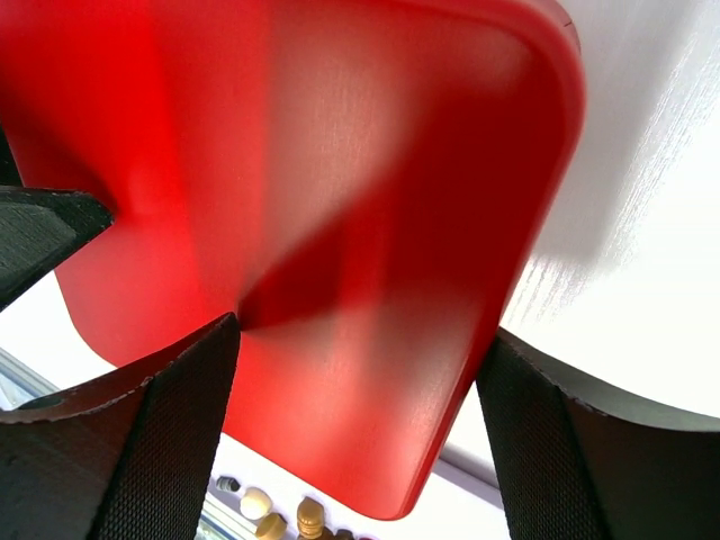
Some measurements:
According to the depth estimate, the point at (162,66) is 115 millimetres from the camera.
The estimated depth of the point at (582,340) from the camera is 170 millimetres.
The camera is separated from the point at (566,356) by 177 millimetres.
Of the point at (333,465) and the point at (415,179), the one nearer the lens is the point at (415,179).
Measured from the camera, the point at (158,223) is 146 millimetres away.
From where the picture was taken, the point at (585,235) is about 150 millimetres away.
